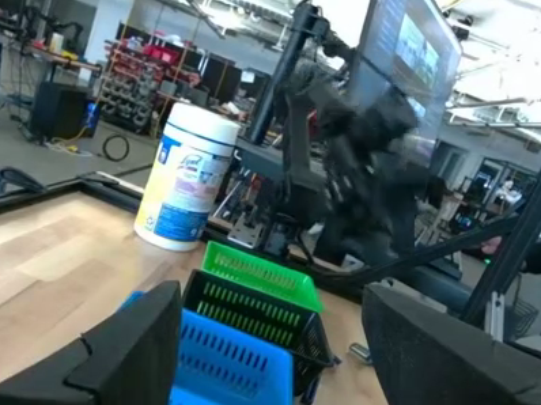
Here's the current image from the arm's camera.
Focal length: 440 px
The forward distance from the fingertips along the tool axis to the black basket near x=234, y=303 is 0.311 metres.
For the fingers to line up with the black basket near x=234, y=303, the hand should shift 0.010 metres left.
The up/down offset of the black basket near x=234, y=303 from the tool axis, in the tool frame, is 0.181 metres down.
